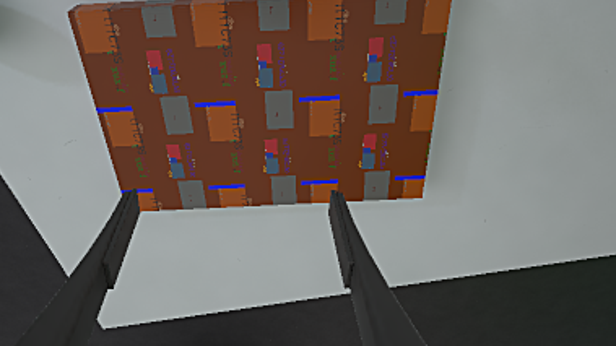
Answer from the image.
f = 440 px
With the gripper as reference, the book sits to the right.
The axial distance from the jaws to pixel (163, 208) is 12.0 centimetres.
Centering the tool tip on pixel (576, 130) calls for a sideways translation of 23.3 centimetres right.
